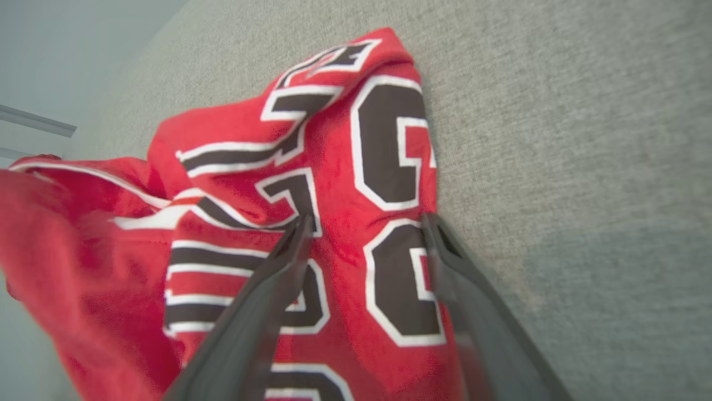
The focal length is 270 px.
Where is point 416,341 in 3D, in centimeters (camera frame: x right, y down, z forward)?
(1.9, 4.3, 8.3)

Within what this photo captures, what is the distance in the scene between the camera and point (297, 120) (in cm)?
8.2

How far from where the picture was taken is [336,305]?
9.6cm

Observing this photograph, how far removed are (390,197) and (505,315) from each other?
4.5 cm

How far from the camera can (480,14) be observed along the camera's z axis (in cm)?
10.0

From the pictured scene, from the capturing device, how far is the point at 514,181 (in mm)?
86

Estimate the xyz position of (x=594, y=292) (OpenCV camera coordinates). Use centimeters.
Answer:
(6.6, 2.5, 7.3)

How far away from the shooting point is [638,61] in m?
0.07

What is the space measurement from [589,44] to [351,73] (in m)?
0.07

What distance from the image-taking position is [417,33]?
0.11m

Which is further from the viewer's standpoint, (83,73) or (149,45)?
(83,73)

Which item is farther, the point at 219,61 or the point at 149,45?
the point at 149,45

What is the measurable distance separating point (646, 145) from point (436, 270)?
0.07 m

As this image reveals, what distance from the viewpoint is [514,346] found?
2.30 inches

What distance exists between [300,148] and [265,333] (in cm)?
5.9

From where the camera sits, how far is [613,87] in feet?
0.25

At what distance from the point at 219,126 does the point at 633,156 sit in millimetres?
122

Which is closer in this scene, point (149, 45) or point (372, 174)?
point (372, 174)

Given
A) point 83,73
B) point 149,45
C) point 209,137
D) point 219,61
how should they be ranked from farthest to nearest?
point 83,73 > point 149,45 > point 219,61 > point 209,137

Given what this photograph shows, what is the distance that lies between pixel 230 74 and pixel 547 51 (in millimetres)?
172

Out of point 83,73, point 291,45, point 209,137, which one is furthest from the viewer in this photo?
point 83,73

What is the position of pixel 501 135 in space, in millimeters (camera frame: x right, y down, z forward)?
(49, -22, 90)

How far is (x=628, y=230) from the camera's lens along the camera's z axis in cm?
7.1
